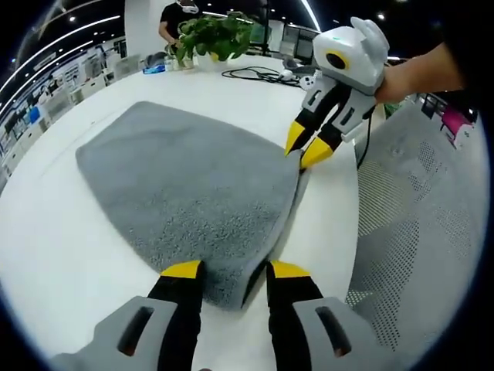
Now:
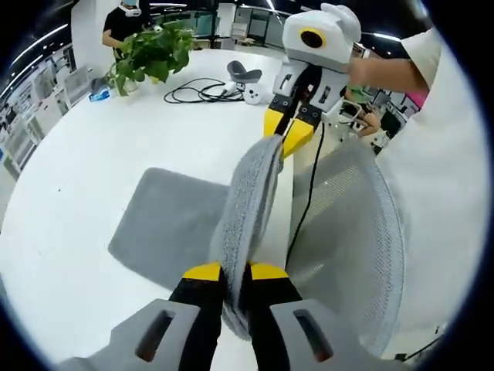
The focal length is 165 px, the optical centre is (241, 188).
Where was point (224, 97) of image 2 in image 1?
[281, 80]
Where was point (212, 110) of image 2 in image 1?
[271, 86]
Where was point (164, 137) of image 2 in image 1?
[222, 93]
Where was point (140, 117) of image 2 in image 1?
[197, 81]
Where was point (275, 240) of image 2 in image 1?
[345, 190]
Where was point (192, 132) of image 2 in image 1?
[252, 94]
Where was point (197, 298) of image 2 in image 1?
on the gripper
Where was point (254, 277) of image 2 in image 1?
on the gripper
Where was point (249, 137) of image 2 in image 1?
hidden
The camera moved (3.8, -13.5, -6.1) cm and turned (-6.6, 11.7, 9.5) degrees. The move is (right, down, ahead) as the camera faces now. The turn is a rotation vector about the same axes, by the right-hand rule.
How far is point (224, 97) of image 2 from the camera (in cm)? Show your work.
In image 1: (281, 80)
Lens distortion: too large to triangulate
Depth ≈ 51.9 cm
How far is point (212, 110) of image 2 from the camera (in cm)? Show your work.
In image 1: (271, 86)
Lens distortion: too large to triangulate
Depth ≈ 47.3 cm
